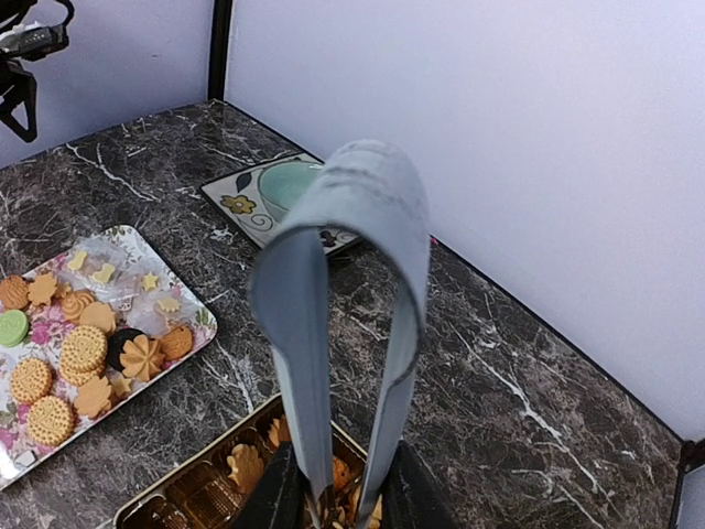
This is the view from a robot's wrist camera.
Q: Depth-wise, which is further back, the surface at (246, 118) or the surface at (215, 268)?
A: The surface at (246, 118)
Q: how far is it the surface at (215, 268) to the surface at (606, 479)
A: 535 millimetres
Q: what is distance of the surface at (606, 479) to the camera
A: 319 millimetres
Q: Looking at this photo, is the surface at (129, 19) or the surface at (74, 228) farther from where the picture was taken?
A: The surface at (129, 19)
Q: Say the depth of the surface at (367, 309).
A: 434 millimetres
Q: I need to know: is the surface at (590, 63) over 200 millimetres from the camera? Reply YES or NO.
A: YES
